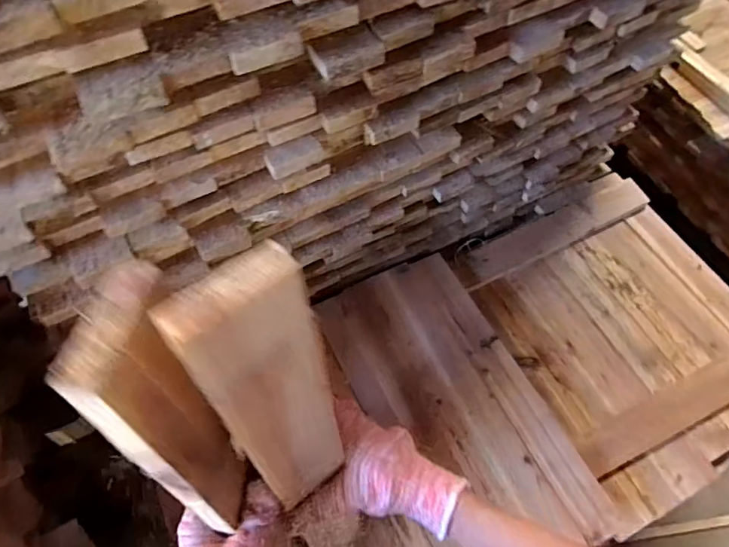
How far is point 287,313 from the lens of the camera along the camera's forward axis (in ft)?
0.792

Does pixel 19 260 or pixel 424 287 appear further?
pixel 424 287

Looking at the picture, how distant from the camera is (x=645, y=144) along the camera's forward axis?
4.831 ft

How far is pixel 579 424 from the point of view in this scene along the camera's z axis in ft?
2.590

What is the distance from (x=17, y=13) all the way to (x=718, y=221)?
62.01 inches

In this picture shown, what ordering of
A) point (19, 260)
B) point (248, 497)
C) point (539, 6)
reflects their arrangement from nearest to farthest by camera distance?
point (248, 497) < point (19, 260) < point (539, 6)

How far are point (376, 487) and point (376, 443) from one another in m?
0.036

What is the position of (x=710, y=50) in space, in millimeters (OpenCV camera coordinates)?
(987, -638, 1457)

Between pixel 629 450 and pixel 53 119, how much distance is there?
84.9 centimetres

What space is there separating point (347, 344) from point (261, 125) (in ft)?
1.423

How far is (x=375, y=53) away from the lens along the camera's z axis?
482 millimetres

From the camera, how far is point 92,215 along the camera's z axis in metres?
0.524

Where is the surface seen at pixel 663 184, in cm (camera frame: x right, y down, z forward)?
(87.0, -25.9, 148.0)

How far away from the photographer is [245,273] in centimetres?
21.9

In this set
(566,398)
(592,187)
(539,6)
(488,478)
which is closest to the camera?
(539,6)

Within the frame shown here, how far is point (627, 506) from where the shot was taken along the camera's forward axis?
0.734 meters

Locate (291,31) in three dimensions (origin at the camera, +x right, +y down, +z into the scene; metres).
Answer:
(-0.063, -0.208, 0.430)

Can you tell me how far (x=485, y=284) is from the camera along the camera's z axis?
887 millimetres

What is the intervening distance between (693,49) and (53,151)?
152.5 cm

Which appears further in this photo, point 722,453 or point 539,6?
point 722,453

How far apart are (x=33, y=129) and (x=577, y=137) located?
79.0 cm

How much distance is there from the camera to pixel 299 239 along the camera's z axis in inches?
27.61

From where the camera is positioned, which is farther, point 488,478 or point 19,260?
point 488,478
